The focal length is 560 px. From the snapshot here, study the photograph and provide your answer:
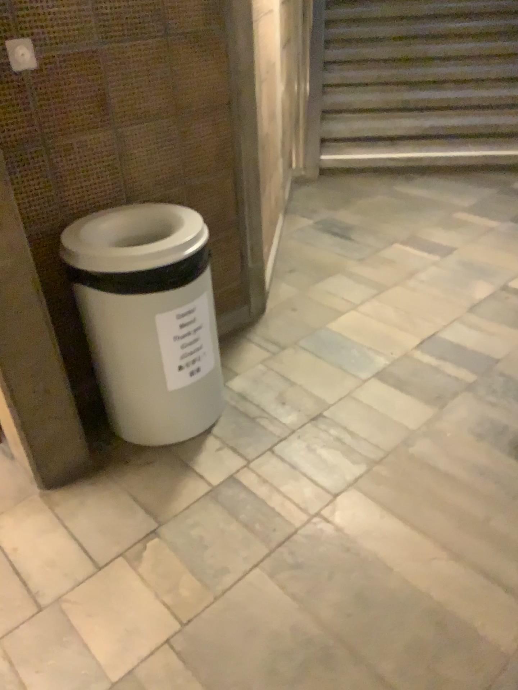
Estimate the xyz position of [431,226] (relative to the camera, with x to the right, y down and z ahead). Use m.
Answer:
(1.09, -0.70, 3.54)

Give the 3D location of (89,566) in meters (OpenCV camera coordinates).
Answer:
(-0.48, 0.64, 1.59)

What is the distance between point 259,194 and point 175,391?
4.15ft

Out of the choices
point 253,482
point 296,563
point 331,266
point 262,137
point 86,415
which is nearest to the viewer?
point 296,563

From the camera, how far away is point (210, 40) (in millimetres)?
2039

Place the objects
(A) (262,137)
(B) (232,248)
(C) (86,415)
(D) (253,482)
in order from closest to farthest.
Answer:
(D) (253,482), (C) (86,415), (B) (232,248), (A) (262,137)

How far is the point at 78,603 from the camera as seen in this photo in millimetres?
1491

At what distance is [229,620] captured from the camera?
1428 millimetres

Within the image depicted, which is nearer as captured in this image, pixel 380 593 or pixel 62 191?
pixel 380 593

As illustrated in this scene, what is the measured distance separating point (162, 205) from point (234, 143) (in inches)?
19.6

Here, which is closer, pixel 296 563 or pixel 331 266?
pixel 296 563

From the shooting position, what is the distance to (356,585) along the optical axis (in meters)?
1.49

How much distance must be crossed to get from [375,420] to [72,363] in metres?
1.10

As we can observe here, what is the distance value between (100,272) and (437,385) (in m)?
1.34

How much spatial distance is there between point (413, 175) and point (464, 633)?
12.0 feet

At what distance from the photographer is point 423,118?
4621mm

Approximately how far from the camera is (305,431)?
202cm

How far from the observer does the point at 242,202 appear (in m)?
2.40

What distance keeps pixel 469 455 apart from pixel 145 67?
5.53 ft

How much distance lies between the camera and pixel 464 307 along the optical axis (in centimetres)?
269

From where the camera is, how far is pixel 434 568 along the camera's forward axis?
1524mm

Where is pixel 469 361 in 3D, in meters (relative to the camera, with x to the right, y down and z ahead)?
(0.87, 0.10, 2.32)

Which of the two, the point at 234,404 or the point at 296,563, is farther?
the point at 234,404
